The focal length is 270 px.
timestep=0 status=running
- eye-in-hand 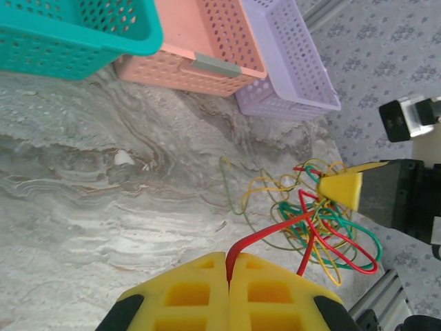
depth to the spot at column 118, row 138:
11.7 in
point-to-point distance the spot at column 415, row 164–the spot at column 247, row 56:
11.4 in
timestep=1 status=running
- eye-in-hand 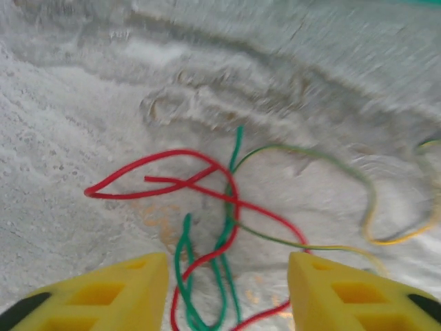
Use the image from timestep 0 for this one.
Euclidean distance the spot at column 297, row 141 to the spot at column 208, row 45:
10.3 in
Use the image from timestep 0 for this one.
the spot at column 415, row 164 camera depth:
9.2 in
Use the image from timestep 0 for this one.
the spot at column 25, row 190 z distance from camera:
8.8 in
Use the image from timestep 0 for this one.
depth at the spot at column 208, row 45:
18.5 in
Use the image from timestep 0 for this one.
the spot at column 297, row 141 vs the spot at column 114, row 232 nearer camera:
the spot at column 114, row 232
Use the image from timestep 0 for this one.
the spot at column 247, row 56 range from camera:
16.8 in
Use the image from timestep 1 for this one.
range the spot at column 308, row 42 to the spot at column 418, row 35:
2.9 in
